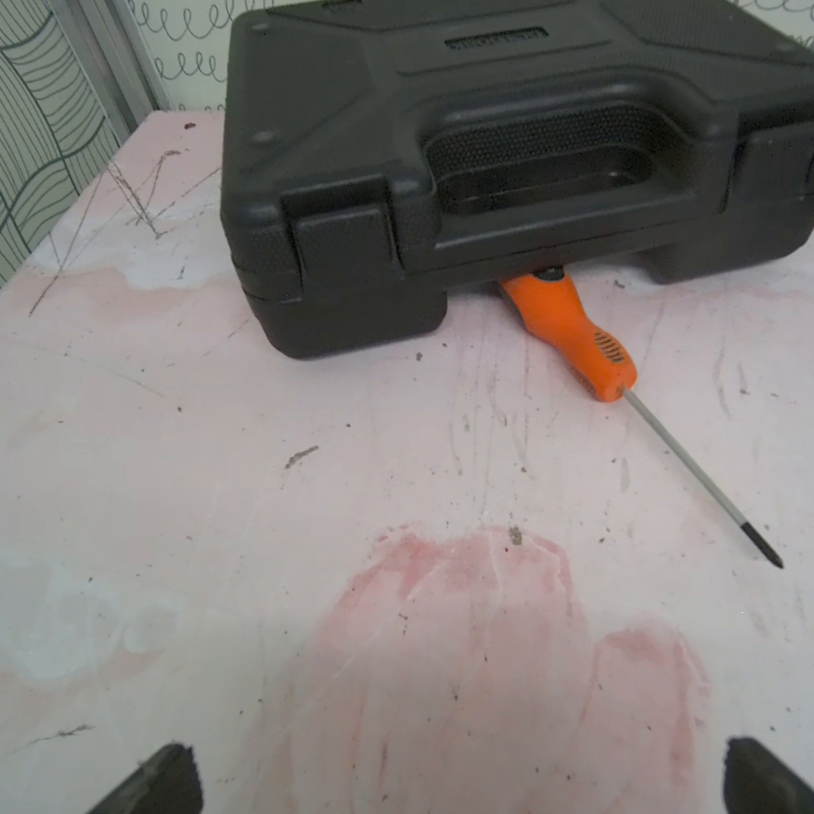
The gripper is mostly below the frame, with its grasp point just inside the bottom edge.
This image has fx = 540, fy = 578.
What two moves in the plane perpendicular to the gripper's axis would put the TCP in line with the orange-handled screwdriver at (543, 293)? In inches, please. right: 1.2 in / up: 2.0 in
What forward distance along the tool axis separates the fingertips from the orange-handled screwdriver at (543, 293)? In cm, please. 15.1 cm
